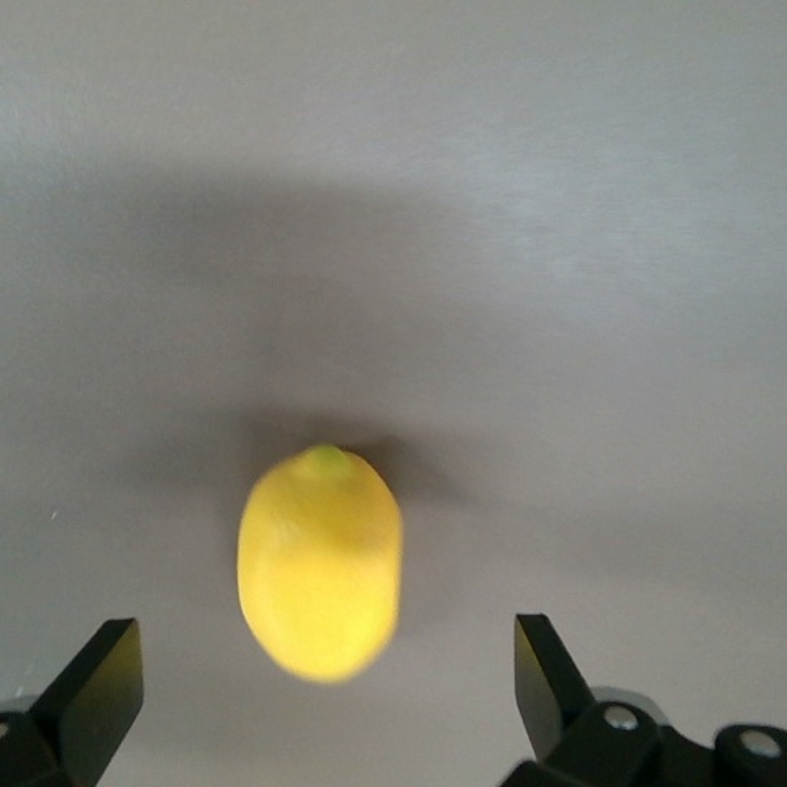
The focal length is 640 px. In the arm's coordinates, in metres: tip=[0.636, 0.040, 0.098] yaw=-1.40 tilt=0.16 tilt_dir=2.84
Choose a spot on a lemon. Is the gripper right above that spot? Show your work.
Lemon: pixel (320, 536)
Spot straight below the gripper: (347, 533)
Error right in the picture ≈ -0.008 m
Error up in the picture ≈ 0.000 m
Picture right, in the arm's axes = (cos(yaw), sin(yaw)) = (cos(-1.40), sin(-1.40)) = (0.170, -0.985)
Picture up, in the arm's axes = (-sin(yaw), cos(yaw)) = (0.985, 0.170)
Move = error right * picture right + error up * picture up = -0.008 * (0.170, -0.985) + 0.000 * (0.985, 0.170) = (-0.001, 0.008) m
Goal = tip + move = (0.636, 0.040) + (-0.001, 0.008) = (0.635, 0.048) m
Length of the move = sqrt((-0.001)^2 + 0.008^2) = 0.008 m
Lined up (within 0.02 m)? 0.008 < 0.02, so yes
